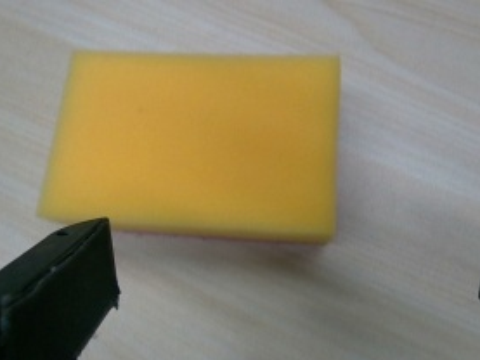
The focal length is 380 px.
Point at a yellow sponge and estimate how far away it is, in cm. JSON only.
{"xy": [194, 151], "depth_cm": 13.7}
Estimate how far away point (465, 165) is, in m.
0.162
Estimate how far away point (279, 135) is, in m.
0.137
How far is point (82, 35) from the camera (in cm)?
19.1
